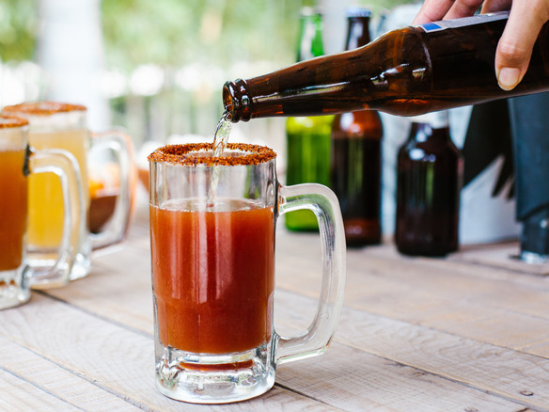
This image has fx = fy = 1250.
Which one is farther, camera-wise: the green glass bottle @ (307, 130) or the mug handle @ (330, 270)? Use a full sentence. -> Of the two, the green glass bottle @ (307, 130) and the mug handle @ (330, 270), the farther is the green glass bottle.
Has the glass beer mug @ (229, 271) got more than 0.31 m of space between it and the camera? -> yes
